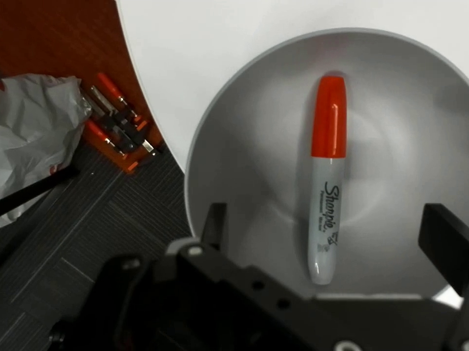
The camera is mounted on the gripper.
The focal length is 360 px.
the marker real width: 0.8 inches
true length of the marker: 5.4 inches
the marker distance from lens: 9.0 inches
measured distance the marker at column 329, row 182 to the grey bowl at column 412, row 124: 2.6 inches
